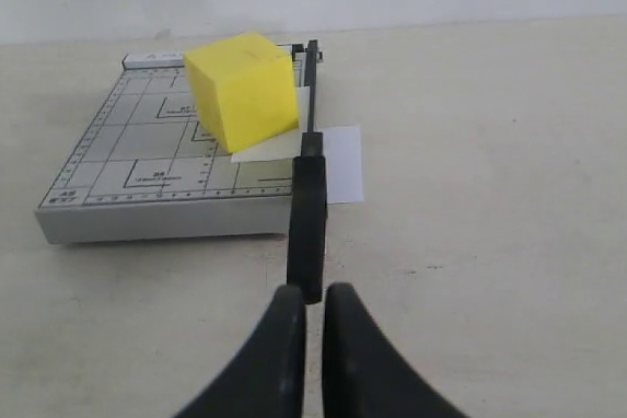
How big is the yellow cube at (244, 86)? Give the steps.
Real size ~ 8.3 cm
Edge pixels: (231, 38), (259, 141)
Apparent size = sqrt((259 - 231)**2 + (141 - 38)**2) = 107 px
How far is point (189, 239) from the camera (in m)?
0.39
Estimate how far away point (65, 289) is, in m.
0.36
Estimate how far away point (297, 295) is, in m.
0.11
